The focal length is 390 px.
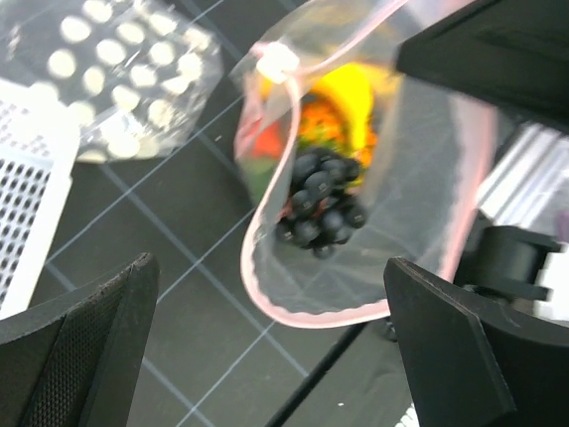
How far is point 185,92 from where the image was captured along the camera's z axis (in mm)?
445

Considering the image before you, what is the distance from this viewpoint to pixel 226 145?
46.1 cm

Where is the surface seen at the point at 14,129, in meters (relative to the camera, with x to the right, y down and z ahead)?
(-0.250, -0.078, 0.356)

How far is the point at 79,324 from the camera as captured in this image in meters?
0.089

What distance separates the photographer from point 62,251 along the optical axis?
401 mm

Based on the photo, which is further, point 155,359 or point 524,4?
point 155,359

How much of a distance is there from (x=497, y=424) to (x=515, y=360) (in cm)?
1.6

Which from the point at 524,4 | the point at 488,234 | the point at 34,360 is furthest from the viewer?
the point at 488,234

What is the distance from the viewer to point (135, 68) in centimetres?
43.6

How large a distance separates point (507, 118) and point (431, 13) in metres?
0.485

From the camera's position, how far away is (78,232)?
40.7cm

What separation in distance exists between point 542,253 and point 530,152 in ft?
0.878

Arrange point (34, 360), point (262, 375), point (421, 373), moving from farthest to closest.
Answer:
point (262, 375)
point (421, 373)
point (34, 360)

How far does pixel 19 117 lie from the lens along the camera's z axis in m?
0.337

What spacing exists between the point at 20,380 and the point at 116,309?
4.1 centimetres

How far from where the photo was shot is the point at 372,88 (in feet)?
1.221

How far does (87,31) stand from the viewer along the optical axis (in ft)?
1.406

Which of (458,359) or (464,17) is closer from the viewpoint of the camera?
(458,359)

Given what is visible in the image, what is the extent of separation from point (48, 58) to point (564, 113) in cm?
47.2

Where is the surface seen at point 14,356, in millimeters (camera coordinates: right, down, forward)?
(-47, 25, 67)

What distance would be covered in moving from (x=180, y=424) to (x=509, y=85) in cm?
41.8

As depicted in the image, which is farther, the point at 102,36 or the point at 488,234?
the point at 102,36

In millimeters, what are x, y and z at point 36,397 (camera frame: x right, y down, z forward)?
(-47, 35, 73)
